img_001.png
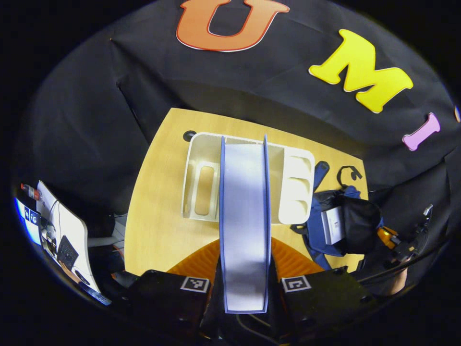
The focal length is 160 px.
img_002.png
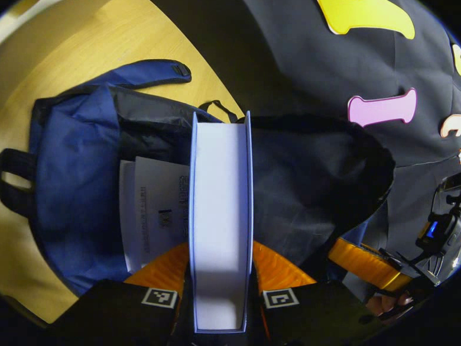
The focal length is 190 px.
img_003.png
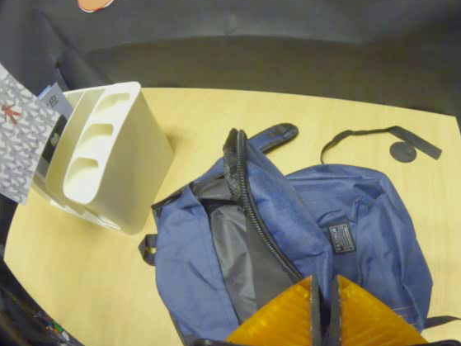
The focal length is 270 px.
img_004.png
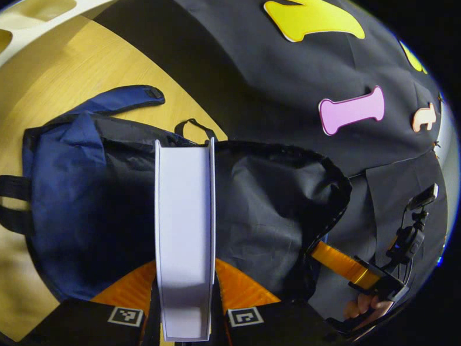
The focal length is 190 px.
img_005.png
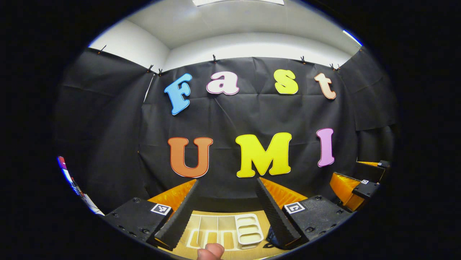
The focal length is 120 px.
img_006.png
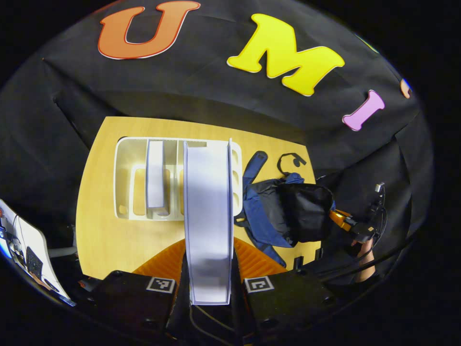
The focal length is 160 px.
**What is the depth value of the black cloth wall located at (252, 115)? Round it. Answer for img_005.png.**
Roughly 0.67 meters from the viewpoint.

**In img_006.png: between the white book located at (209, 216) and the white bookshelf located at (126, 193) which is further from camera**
The white bookshelf is farther.

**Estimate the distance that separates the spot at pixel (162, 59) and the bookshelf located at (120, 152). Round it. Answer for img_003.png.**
They're about 0.42 meters apart.

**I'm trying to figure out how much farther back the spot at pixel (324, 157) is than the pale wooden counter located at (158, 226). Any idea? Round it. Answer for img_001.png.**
Just about 0.21 meters.

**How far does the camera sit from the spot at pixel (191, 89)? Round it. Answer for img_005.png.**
0.75 meters.

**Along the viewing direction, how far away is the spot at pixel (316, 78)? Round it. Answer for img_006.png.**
Its depth is about 0.37 meters.

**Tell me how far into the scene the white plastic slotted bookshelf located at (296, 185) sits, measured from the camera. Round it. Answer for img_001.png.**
About 0.37 meters from the camera.

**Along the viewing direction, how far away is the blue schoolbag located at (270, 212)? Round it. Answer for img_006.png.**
Depth: 0.54 meters.

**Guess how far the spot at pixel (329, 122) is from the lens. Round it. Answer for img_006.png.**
About 0.59 meters.

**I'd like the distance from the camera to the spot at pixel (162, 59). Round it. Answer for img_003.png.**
Approximately 0.71 meters.

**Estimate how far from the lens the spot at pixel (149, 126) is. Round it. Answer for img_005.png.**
It's roughly 0.68 meters from the lens.

